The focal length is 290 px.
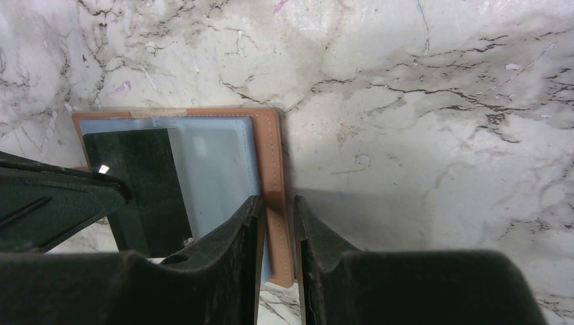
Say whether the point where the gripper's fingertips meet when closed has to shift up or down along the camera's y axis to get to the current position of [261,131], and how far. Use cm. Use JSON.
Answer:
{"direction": "up", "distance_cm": 3.5}

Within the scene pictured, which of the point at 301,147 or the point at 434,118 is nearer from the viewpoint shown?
the point at 434,118

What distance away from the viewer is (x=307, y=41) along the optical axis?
0.12 m

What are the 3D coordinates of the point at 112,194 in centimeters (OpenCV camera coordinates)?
(-10.4, 1.8, 17.1)

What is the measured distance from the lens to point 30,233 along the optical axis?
0.16m

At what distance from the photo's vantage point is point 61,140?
23.1 centimetres

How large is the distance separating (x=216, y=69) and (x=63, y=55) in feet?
0.41

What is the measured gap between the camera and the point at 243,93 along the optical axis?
0.482 ft

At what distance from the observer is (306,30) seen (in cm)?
12.4

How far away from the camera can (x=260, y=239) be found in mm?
139

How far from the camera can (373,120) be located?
0.12 metres

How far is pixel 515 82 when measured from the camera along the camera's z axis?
101 millimetres

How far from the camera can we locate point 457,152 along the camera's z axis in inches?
4.55

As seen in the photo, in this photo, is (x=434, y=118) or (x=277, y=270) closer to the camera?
(x=434, y=118)

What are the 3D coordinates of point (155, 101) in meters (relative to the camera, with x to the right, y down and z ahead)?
(-0.079, -0.037, 0.174)

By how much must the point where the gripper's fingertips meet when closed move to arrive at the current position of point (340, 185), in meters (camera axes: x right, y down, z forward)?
(0.030, -0.009, -0.007)

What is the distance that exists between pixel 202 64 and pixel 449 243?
14.7 centimetres

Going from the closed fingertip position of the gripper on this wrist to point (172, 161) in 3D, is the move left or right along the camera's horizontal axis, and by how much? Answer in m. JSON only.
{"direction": "left", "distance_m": 0.063}

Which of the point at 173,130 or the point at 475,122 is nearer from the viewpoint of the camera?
the point at 475,122

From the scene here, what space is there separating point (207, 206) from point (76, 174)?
0.253ft

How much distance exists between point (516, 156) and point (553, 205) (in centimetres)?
2.3

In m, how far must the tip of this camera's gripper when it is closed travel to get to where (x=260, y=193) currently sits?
0.01

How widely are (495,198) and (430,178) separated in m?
0.03

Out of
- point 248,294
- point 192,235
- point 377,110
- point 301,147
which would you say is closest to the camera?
point 248,294

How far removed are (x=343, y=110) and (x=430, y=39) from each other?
0.04 meters

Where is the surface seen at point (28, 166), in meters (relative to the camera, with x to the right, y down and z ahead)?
(-0.140, 0.001, 0.157)

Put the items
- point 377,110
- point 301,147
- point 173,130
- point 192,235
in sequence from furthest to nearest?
point 192,235 > point 173,130 > point 301,147 > point 377,110
